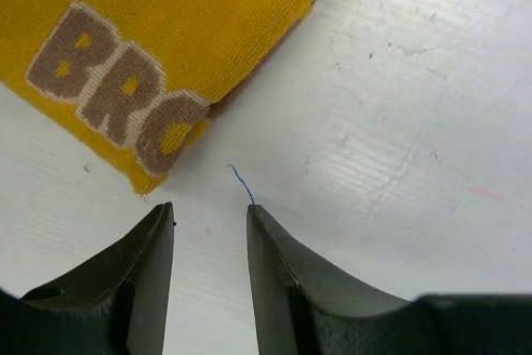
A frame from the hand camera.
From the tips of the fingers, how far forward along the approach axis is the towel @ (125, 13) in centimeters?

6.0 cm

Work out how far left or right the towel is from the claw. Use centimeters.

Left: 3.1 cm

